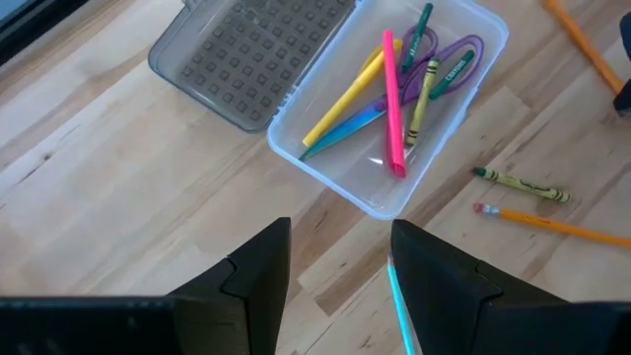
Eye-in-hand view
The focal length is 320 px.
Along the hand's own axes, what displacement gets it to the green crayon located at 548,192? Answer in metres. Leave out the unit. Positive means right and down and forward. [0.204, 0.056, 0.177]
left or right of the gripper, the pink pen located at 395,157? right
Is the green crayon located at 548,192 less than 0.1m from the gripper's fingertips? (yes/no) no
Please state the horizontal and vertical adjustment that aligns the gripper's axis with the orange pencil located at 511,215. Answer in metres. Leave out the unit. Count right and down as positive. [0.167, 0.075]
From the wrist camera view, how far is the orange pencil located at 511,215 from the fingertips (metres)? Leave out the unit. 0.248
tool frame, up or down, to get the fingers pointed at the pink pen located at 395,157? down
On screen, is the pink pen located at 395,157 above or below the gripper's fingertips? above
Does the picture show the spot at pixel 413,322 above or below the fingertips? below
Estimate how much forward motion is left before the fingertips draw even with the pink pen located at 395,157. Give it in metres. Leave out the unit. 0.183
